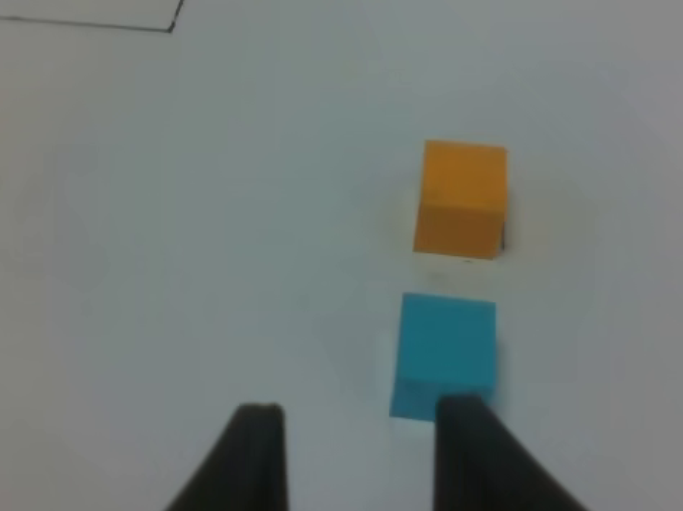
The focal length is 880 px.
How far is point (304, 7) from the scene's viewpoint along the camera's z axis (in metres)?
0.548

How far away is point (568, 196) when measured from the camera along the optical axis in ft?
1.526

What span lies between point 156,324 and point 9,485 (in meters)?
0.092

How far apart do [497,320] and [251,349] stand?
11.7cm

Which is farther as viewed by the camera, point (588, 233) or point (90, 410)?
point (588, 233)

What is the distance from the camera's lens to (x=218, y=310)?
1.361ft

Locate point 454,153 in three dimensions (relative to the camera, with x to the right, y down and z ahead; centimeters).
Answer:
(5.5, -5.0, 42.8)

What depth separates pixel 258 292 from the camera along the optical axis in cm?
42.2

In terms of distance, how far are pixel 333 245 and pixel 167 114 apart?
0.129 m

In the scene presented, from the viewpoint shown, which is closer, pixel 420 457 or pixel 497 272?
pixel 420 457

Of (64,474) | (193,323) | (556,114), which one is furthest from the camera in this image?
(556,114)

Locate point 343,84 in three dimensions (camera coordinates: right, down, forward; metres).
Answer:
(0.001, -0.100, 0.508)

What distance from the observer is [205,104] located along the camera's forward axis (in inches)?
19.48

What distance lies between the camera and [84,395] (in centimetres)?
38.6

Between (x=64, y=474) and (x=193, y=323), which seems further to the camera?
(x=193, y=323)

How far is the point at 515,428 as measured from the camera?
0.386 meters

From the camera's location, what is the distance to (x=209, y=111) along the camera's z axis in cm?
49.2

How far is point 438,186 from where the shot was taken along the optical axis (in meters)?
0.415

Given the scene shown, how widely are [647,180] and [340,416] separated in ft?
0.708

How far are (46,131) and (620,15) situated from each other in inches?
13.97

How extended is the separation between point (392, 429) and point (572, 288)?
0.387ft

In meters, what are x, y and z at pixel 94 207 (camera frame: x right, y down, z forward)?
(-0.127, -0.024, 0.448)

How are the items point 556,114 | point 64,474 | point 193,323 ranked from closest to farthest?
point 64,474 → point 193,323 → point 556,114
